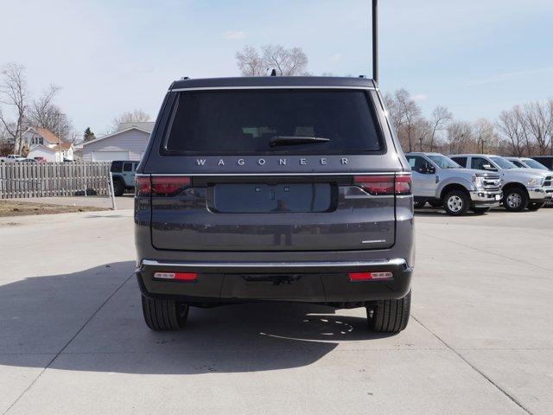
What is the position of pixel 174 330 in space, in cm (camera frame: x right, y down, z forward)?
(-92, 112, 522)

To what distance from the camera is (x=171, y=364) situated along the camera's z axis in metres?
4.32

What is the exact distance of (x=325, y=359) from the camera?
175 inches

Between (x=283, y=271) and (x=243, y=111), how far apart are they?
3.97 ft

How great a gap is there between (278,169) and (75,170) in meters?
27.4

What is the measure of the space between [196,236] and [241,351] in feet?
3.96

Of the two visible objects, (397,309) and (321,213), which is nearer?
(321,213)

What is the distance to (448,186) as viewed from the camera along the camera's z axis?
17844 millimetres

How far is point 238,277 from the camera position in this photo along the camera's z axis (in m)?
3.97

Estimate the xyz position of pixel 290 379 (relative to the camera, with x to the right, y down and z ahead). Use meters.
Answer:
(0.10, 1.20, 4.02)

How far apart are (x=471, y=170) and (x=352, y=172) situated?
14.7m

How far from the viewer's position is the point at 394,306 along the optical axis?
476 centimetres

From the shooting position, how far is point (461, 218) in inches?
680

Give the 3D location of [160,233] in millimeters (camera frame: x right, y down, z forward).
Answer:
(-816, 185, 4031)

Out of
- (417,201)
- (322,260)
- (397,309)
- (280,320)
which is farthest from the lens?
(417,201)

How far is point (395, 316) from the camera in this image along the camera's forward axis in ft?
15.9

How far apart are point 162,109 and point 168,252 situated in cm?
106

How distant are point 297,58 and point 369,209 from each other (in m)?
52.9

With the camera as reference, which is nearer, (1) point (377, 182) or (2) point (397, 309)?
(1) point (377, 182)

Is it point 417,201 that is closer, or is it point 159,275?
point 159,275

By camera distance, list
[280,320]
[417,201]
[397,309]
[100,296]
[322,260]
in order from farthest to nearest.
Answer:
[417,201]
[100,296]
[280,320]
[397,309]
[322,260]

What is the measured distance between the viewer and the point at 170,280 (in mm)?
4051

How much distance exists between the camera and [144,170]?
13.3 feet
